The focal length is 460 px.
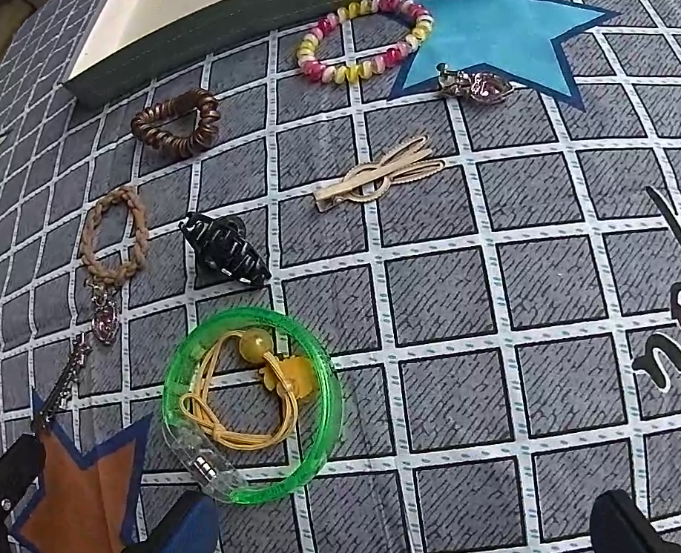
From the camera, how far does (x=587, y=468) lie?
0.429 feet

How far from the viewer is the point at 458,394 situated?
0.501ft

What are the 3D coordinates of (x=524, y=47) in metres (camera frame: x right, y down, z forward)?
(0.084, -0.118, 0.193)

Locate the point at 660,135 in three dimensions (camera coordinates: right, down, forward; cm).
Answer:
(13.6, -7.1, 16.0)

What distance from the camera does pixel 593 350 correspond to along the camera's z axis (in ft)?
0.469

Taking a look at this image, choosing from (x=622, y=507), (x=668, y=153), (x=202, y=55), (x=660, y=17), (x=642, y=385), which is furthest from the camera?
(x=202, y=55)

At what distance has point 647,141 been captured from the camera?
16.0 centimetres

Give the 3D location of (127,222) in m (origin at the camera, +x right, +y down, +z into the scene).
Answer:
(-0.115, -0.033, 0.229)

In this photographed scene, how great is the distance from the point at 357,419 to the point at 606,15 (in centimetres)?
24.2

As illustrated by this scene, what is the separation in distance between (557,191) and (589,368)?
0.233 ft

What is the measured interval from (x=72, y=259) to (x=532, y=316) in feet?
0.786

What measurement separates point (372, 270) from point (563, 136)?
3.95 inches

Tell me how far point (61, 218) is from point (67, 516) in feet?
0.583

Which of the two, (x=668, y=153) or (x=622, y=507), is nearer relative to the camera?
(x=622, y=507)

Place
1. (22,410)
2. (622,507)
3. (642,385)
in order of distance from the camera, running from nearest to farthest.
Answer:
(622,507), (642,385), (22,410)

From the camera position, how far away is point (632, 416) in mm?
131

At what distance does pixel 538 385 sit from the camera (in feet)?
0.476

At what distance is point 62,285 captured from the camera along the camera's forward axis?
0.755 ft

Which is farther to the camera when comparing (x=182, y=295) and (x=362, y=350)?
(x=182, y=295)

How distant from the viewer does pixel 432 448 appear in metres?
0.149

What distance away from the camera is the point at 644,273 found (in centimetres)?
14.6

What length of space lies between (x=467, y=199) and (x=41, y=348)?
0.791 feet

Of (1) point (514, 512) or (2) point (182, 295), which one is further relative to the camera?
(2) point (182, 295)
